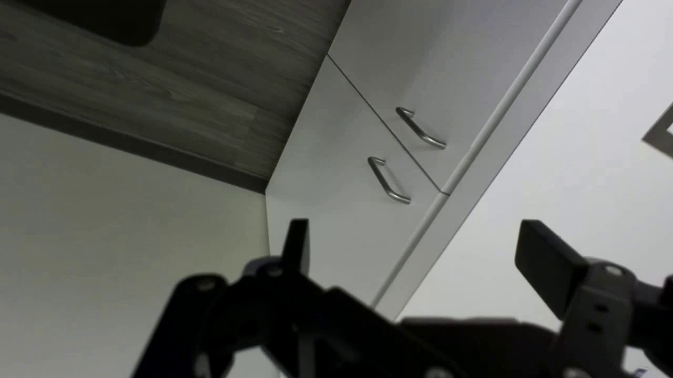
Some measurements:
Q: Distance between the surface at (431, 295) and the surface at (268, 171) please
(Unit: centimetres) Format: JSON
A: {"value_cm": 103.9}
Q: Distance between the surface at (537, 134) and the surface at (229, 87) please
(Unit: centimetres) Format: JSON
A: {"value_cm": 104.2}
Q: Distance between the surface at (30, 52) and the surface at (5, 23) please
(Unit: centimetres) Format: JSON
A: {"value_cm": 8.0}
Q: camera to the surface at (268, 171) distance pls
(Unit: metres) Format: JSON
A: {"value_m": 1.395}
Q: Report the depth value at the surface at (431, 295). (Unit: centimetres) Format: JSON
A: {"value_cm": 43.9}
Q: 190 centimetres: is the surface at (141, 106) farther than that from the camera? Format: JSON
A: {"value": false}
